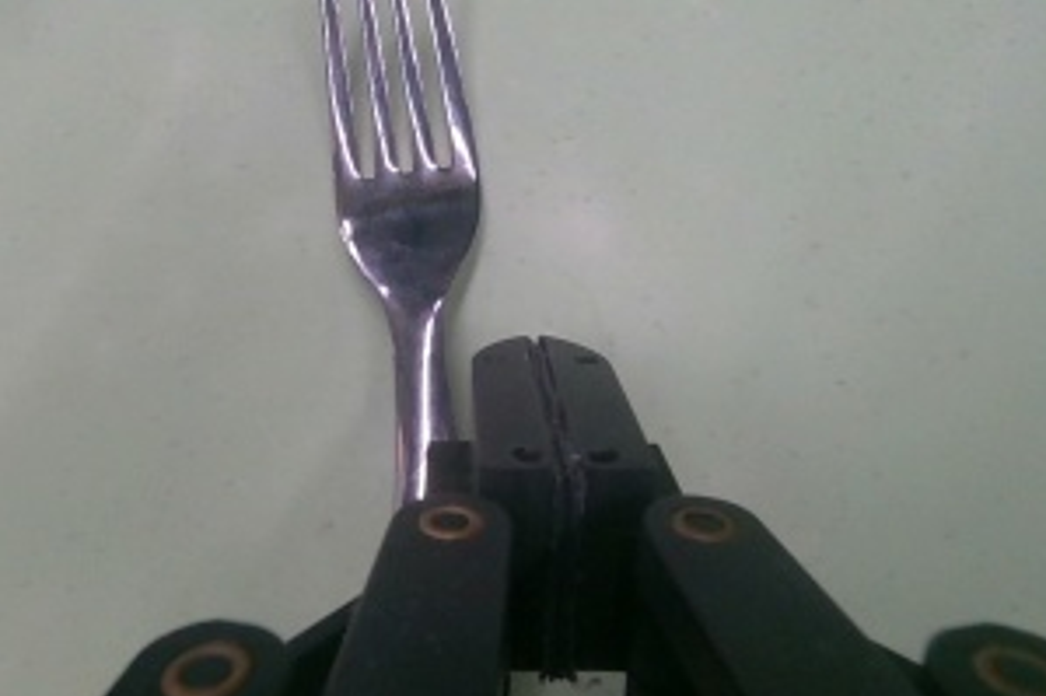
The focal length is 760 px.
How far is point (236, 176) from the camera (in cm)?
13.2
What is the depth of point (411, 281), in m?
0.123
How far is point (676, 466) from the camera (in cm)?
11.3
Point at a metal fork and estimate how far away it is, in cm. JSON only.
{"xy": [407, 190], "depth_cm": 12.8}
